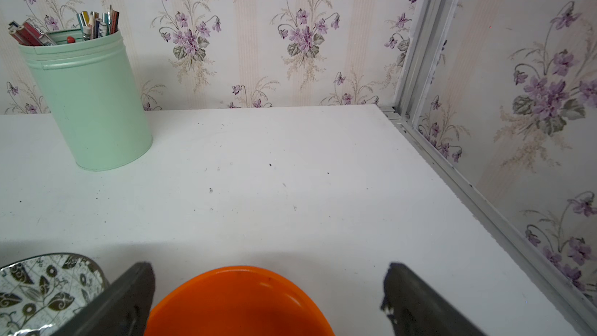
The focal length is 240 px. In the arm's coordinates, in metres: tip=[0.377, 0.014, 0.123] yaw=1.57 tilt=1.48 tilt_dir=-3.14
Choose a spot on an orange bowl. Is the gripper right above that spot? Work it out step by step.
Orange bowl: at (237, 312)
Spot straight below the gripper: below the image
Offset right in the image ~ -0.019 m
Offset up in the image ~ 0.024 m
Image right, in the arm's axes = (cos(yaw), sin(yaw)) = (cos(1.57), sin(1.57)) = (0.001, 1.000)
Image up, in the arm's axes = (-sin(yaw), cos(yaw)) = (-1.000, 0.001)
Move = offset right * image right + offset up * image up = -0.019 * (0.001, 1.000) + 0.024 * (-1.000, 0.001) = (-0.024, -0.019) m
Target = tip + move = (0.377, 0.014) + (-0.024, -0.019) = (0.353, -0.005) m
Distance to move = sqrt((-0.024)**2 + (-0.019)**2) = 0.031 m
Lined up (within 0.02 m)? 0.031 >= 0.02, so no
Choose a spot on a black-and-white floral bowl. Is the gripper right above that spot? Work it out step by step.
Black-and-white floral bowl: at (0, 298)
Spot straight below the gripper: below the image
Offset right in the image ~ -0.170 m
Offset up in the image ~ 0.026 m
Image right, in the arm's axes = (cos(yaw), sin(yaw)) = (cos(1.57), sin(1.57)) = (0.001, 1.000)
Image up, in the arm's axes = (-sin(yaw), cos(yaw)) = (-1.000, 0.001)
Move = offset right * image right + offset up * image up = -0.170 * (0.001, 1.000) + 0.026 * (-1.000, 0.001) = (-0.026, -0.170) m
Target = tip + move = (0.377, 0.014) + (-0.026, -0.170) = (0.351, -0.156) m
Distance to move = sqrt((-0.026)**2 + (-0.170)**2) = 0.172 m
Lined up (within 0.02 m)? 0.172 >= 0.02, so no
